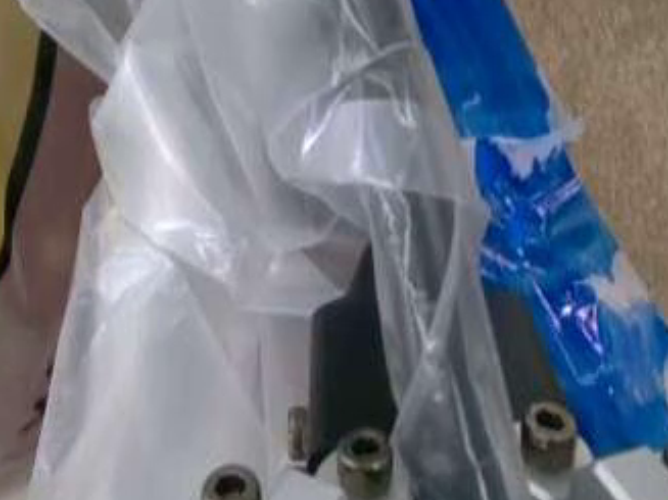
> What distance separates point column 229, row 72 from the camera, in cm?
roughly 11.8 cm
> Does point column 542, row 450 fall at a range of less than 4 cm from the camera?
no
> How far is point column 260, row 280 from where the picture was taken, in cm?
roughly 12.5 cm
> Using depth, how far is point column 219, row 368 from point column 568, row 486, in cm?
roughly 6.6 cm
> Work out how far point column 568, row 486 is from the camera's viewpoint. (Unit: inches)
roughly 3.5 in
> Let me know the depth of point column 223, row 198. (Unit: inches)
roughly 5.0 in
